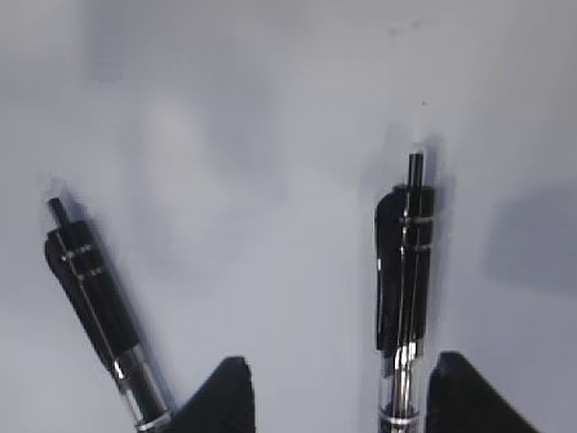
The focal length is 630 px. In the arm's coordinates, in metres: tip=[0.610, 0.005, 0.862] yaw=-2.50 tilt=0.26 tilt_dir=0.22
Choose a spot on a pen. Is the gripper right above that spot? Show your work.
Pen: at (76, 261)
Going straight down, the gripper lands at: (381, 268)
Offset right in the image ≈ -0.092 m
Offset up in the image ≈ -0.005 m
Image right, in the arm's axes = (cos(yaw), sin(yaw)) = (cos(-2.50), sin(-2.50)) = (-0.801, -0.598)
Image up, in the arm's axes = (-sin(yaw), cos(yaw)) = (0.598, -0.801)
Move = offset right × image right + offset up × image up = -0.092 × (-0.801, -0.598) + (-0.005) × (0.598, -0.801) = (0.071, 0.059) m
Goal = tip + move = (0.610, 0.005) + (0.071, 0.059) = (0.681, 0.064) m
Distance to move = √(0.071² + 0.059²) = 0.092 m
Lined up (within 0.02 m)? 0.092 ≥ 0.02, so no
